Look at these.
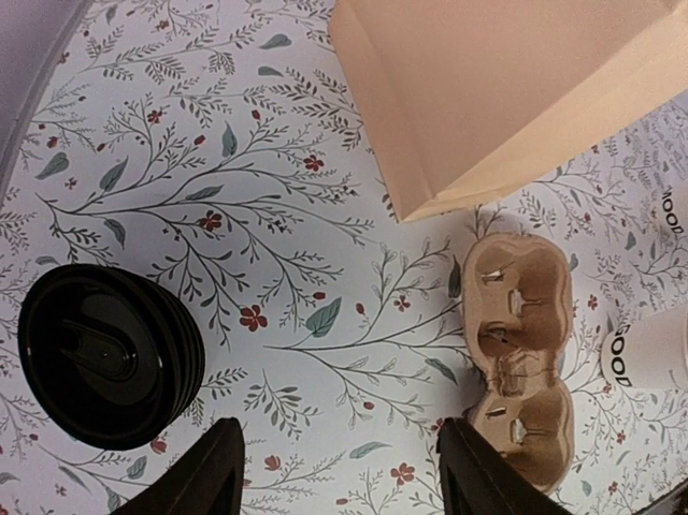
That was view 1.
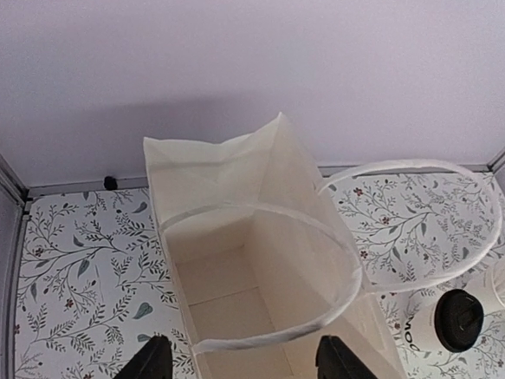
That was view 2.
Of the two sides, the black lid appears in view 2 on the right.
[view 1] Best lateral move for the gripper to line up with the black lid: left.
